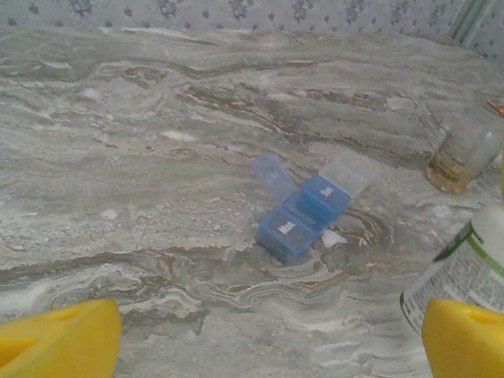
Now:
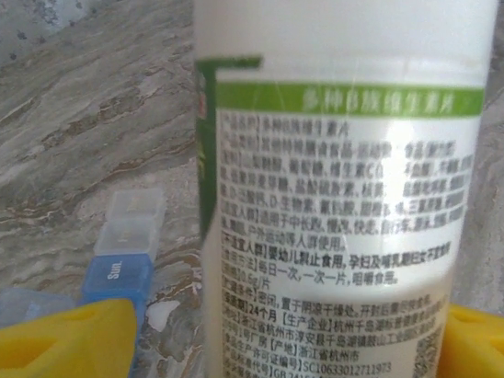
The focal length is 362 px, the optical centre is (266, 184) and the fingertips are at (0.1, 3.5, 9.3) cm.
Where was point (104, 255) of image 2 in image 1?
[324, 178]
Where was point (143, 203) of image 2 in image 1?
[362, 168]
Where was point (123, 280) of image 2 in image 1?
[329, 200]
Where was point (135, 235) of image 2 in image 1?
[348, 182]
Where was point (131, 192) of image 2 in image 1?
[357, 156]
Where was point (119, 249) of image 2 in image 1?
[334, 182]
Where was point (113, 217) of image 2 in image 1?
[339, 162]
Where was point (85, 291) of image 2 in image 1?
[304, 188]
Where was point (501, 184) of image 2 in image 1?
out of view
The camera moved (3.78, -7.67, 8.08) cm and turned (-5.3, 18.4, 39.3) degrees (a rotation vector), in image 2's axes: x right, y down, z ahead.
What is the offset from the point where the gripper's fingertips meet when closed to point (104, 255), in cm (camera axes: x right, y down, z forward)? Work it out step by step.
Same point in image 1: (324, 178)
Lens distortion: small
With the camera's turn undone = (324, 178) rotated by (5.3, -18.4, -39.3) degrees = (187, 150)
Shift in y = 150 - 255 = -105 px
Pixels from centre = 150 - 184 = -34 px
Depth = (focal length × move down - pixels from centre × move ahead) / shift = (362 × (-7.67) - (-34) × 8.08) / (-105) = (-2776.54 - (-274.72)) / (-105) = -2501.82 / (-105) = 23.8 cm
Right of the camera ≈ -10.8 cm
Down from the camera ≈ 4.7 cm
Offset = (right, down, depth) - fingertips = (-10.8, 4.7, 23.8) - (0.1, 3.5, 9.3) = (-10.9, 1.2, 14.5) cm
Is that point where the fingertips would close? no
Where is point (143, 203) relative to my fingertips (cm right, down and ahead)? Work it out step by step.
Same point in image 1: (362, 168)
Lens distortion: small
With the camera's turn undone = (362, 168) rotated by (5.3, -18.4, -39.3) degrees = (210, 119)
Shift in y = 119 - 203 = -84 px
Pixels from centre = 119 - 184 = -65 px
Depth = (focal length × move down - pixels from centre × move ahead) / shift = (362 × (-7.67) - (-65) × 8.08) / (-84) = (-2776.54 - (-525.2)) / (-84) = -2251.34 / (-84) = 26.8 cm
Right of the camera = (x - centre x) × depth / focal length = (143 - 266) × 26.8 / 362 = -9.1 cm
Down from the camera = (y - centre y) × depth / focal length = (203 - 184) × 26.8 / 362 = 1.4 cm
Offset = (right, down, depth) - fingertips = (-9.1, 1.4, 26.8) - (0.1, 3.5, 9.3) = (-9.2, -2.1, 17.5) cm
Is that point where the fingertips would close? no
